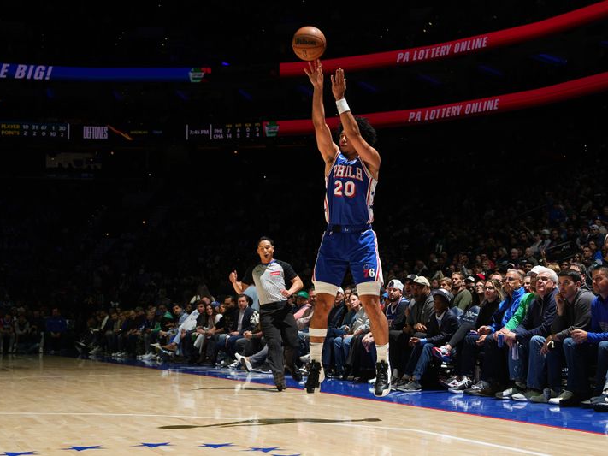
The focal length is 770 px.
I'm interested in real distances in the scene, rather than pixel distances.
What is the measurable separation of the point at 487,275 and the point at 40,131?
19918 mm

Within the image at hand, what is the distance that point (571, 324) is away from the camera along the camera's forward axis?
782 cm

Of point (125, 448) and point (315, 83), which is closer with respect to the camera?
point (125, 448)

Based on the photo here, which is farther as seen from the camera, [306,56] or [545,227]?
[545,227]

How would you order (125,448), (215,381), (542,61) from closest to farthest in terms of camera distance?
(125,448), (215,381), (542,61)

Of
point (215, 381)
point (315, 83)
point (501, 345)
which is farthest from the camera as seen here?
point (215, 381)

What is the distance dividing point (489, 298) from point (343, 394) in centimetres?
207

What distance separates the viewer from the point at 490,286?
916cm

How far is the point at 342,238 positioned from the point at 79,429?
2532 millimetres

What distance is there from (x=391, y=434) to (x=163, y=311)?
12.1 meters

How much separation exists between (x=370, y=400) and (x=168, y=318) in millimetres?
9031

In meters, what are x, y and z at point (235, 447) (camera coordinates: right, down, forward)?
(-0.44, 1.40, 4.94)

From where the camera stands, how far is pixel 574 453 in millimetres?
4771

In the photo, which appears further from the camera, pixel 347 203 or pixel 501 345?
pixel 501 345

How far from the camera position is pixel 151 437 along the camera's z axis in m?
5.45

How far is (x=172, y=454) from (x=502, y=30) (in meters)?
20.5

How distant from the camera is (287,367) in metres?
10.1

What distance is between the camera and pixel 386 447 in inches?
198

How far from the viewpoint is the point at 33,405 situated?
7581 millimetres

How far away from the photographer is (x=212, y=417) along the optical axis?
670 centimetres

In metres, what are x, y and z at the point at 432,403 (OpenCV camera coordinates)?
(1.32, 1.81, 7.98)

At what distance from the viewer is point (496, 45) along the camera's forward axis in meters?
22.5

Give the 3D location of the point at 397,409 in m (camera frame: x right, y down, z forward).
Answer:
(0.89, 1.73, 7.38)
